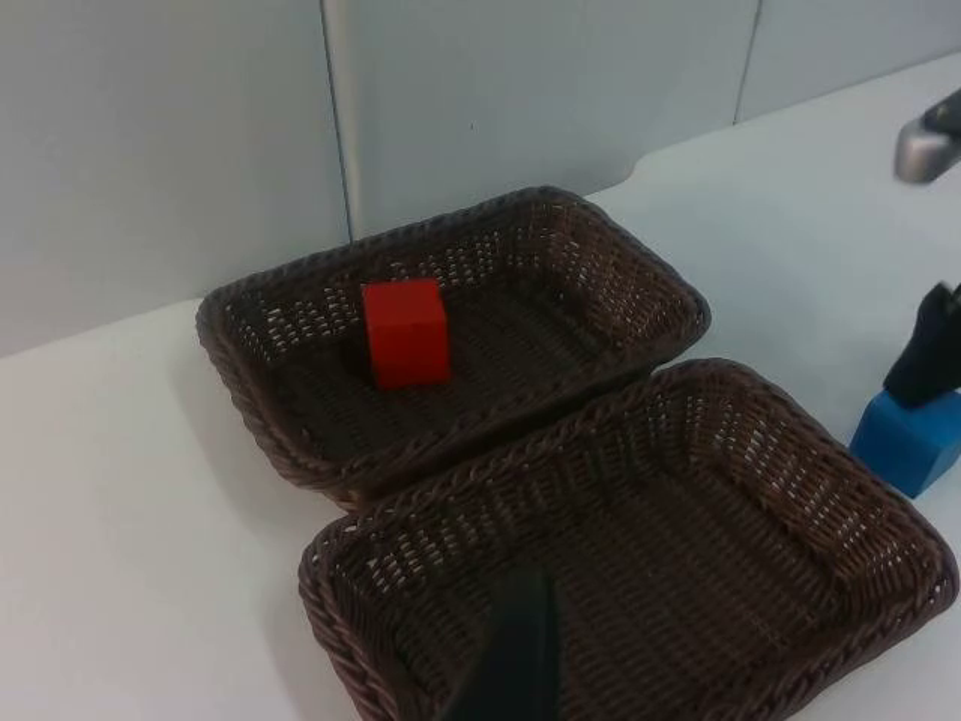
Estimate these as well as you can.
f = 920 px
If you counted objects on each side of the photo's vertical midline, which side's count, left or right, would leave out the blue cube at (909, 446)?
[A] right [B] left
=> [B]
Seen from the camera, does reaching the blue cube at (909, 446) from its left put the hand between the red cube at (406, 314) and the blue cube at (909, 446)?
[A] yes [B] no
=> [A]
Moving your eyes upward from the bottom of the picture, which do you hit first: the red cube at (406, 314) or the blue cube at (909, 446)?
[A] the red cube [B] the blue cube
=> [B]
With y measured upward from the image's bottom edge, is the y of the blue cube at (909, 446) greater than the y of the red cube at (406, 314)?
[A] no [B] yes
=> [A]
